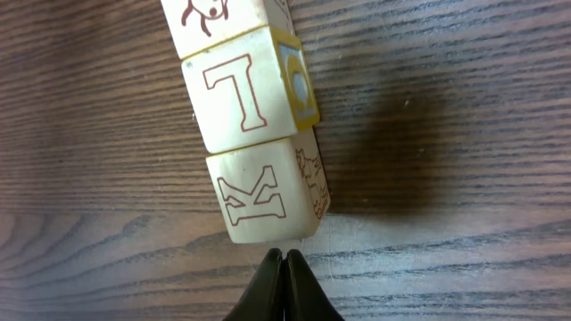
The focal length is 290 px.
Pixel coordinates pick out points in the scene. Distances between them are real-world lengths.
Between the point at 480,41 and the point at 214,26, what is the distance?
0.252 feet

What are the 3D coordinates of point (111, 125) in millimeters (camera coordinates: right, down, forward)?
(-84, -17, 141)

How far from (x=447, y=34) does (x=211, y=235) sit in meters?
0.123

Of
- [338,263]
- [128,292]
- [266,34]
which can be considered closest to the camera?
[266,34]

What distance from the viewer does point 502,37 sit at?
0.271 feet

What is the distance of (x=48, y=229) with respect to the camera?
0.180 m

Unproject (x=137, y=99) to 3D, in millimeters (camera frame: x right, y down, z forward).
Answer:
(-66, -27, 131)

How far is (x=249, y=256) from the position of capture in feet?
0.435

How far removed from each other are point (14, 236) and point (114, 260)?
0.298 ft

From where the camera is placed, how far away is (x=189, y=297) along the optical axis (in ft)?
0.501

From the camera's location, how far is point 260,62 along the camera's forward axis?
0.077 meters

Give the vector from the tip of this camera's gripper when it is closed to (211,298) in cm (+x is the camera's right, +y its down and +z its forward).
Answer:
(-3.7, 3.6, 5.3)

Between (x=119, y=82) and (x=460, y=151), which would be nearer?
(x=460, y=151)

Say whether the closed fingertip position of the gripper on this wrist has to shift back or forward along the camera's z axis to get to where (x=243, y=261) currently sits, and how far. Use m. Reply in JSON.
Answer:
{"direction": "forward", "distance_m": 0.040}

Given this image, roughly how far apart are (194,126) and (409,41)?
0.088 meters

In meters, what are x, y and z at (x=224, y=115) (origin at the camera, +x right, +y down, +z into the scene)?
(-0.017, -0.013, 0.083)

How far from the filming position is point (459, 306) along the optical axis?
4.17 inches

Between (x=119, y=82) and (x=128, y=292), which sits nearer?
(x=119, y=82)

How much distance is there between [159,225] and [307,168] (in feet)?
0.312

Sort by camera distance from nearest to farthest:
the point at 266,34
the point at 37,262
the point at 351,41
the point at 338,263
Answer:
the point at 266,34
the point at 351,41
the point at 338,263
the point at 37,262

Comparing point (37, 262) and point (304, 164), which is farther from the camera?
point (37, 262)

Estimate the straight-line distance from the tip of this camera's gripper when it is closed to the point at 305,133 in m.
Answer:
0.044

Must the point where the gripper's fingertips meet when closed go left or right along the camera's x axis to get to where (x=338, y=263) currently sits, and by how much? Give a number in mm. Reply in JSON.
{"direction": "right", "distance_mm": 23}

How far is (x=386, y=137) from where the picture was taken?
10.0 centimetres

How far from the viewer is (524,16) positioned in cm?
8.0

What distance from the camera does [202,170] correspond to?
0.129m

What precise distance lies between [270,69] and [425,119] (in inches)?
2.13
